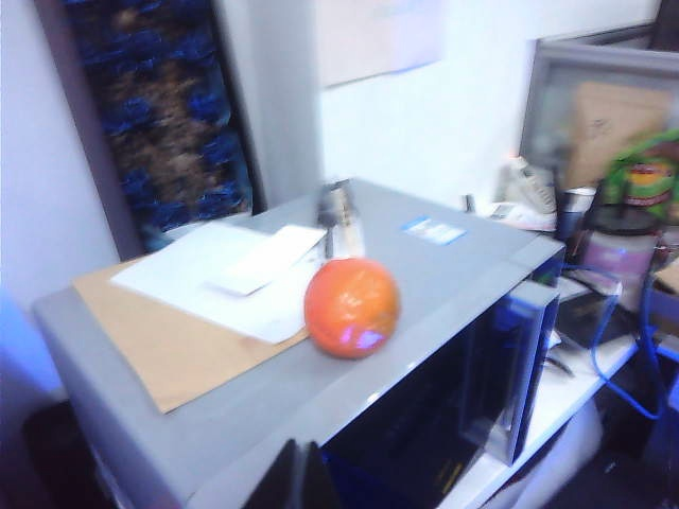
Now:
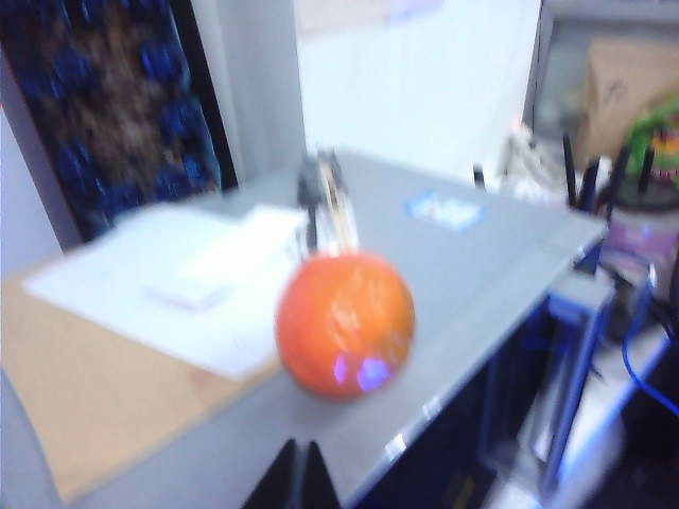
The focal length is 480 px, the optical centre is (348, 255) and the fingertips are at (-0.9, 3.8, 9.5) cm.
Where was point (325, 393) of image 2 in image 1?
[336, 353]
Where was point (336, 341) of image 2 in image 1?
[346, 317]
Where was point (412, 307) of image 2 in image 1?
[399, 297]
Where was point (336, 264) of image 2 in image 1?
[346, 265]
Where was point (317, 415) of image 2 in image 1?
[331, 367]
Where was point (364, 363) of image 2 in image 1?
[364, 331]
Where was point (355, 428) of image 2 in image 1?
[356, 375]
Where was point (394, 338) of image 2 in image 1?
[384, 317]
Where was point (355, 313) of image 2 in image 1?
[359, 299]
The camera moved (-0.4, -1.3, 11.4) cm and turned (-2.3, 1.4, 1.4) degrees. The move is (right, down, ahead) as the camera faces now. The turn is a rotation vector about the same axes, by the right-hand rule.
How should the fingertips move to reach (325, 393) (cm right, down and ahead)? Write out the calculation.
Match in image 1: (336, 353)
Lens distortion: small
With the camera's turn undone = (336, 353) rotated by (2.3, -1.4, -1.4) degrees = (327, 334)
Parallax in y = 334 - 393 = -59 px
Pixels from centre = 334 - 255 = 79 px
Depth = (focal length * move down - pixels from centre * move ahead) / parallax = (480 * (-1.3) - 79 * 11.4) / (-59) = (-624 - 900.6) / (-59) = -1524.6 / (-59) = 25.8 cm
Right of the camera = (x - centre x) * depth / focal length = (325 - 348) * 25.8 / 480 = -1.2 cm
Down from the camera = (y - centre y) * depth / focal length = (393 - 255) * 25.8 / 480 = 7.4 cm
From the fingertips = (right, down, depth) - fingertips = (-1.2, 7.4, 25.8) - (-0.9, 3.8, 9.5) = (-0.3, 3.6, 16.3) cm
Would the fingertips close on that exact spot? no
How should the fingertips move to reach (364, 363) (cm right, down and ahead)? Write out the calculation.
Match in image 1: (364, 331)
Lens distortion: small
With the camera's turn undone = (364, 331) rotated by (2.3, -1.4, -1.4) degrees = (354, 311)
Parallax in y = 311 - 363 = -52 px
Pixels from centre = 311 - 255 = 56 px
Depth = (focal length * move down - pixels from centre * move ahead) / parallax = (480 * (-1.3) - 56 * 11.4) / (-52) = (-624 - 638.4) / (-52) = -1262.4 / (-52) = 24.3 cm
Right of the camera = (x - centre x) * depth / focal length = (364 - 348) * 24.3 / 480 = 0.8 cm
Down from the camera = (y - centre y) * depth / focal length = (363 - 255) * 24.3 / 480 = 5.5 cm
From the fingertips = (right, down, depth) - fingertips = (0.8, 5.5, 24.3) - (-0.9, 3.8, 9.5) = (1.7, 1.7, 14.8) cm
Would the fingertips close on that exact spot? no
